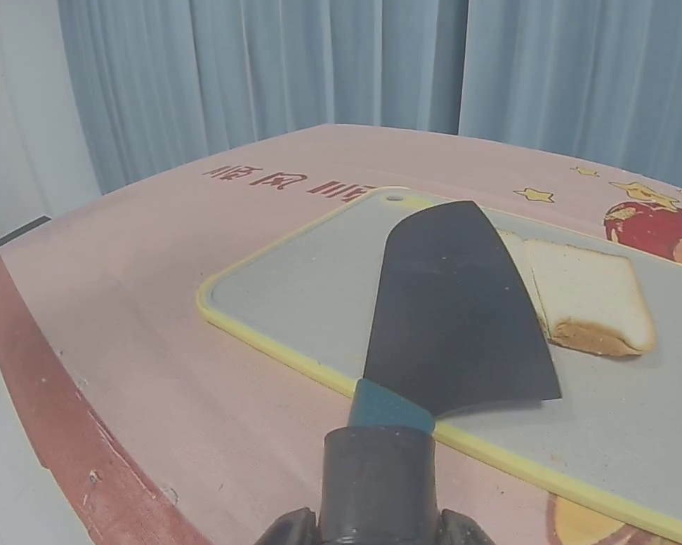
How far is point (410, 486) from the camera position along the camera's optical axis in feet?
0.24

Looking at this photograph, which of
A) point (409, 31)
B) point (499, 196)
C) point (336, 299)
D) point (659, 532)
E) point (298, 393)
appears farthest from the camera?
point (409, 31)

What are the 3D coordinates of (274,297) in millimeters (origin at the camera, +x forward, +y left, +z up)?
(182, 33, -12)

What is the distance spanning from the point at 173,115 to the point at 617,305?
214.5 cm

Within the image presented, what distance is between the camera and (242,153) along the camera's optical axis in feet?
1.67

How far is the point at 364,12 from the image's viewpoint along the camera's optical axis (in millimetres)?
1020

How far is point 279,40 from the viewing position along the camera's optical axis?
1262mm

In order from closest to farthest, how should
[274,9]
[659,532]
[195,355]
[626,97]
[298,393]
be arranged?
[659,532] → [298,393] → [195,355] → [626,97] → [274,9]

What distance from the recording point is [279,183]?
357 millimetres

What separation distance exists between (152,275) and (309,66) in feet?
4.19

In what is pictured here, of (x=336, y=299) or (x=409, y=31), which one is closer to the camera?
(x=336, y=299)

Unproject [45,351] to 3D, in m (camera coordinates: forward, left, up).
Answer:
(0.162, 0.157, -0.036)

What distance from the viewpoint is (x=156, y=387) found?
0.14 meters

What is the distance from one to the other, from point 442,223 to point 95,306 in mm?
208

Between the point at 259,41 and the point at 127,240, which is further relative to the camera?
the point at 259,41

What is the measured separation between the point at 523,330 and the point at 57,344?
22.5cm

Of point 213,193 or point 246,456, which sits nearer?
point 246,456

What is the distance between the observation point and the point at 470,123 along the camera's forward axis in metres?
0.94

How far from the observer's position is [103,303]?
0.643ft

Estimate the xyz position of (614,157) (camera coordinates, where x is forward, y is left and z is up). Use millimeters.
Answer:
(770, -678, 318)

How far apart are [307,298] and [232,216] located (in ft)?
0.47

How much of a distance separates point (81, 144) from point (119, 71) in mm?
1071

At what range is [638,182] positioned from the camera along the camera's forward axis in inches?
14.65
